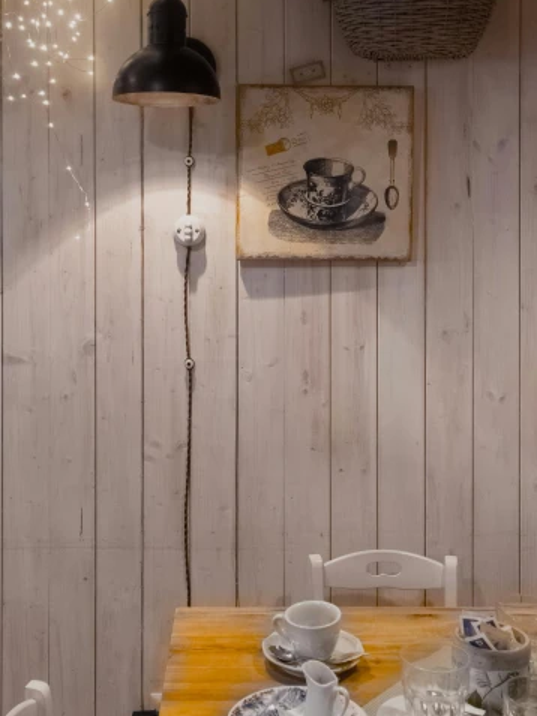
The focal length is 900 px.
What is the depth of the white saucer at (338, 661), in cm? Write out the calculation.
Opposite edges: (262, 656), (364, 653)
Real span: about 18.9 cm
Apparent span = sqrt((364 - 262)^2 + (656 - 653)^2) = 102 px
Distance = focal length * real span / apparent span = 900 * 18.9 / 102 = 166.8 cm
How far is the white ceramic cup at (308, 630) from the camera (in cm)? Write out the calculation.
Opposite edges: (274, 627), (341, 627)
Real span: about 11.9 cm
Apparent span = 341 - 274 = 67 px
Distance = focal length * real span / apparent span = 900 * 11.9 / 67 = 159.9 cm
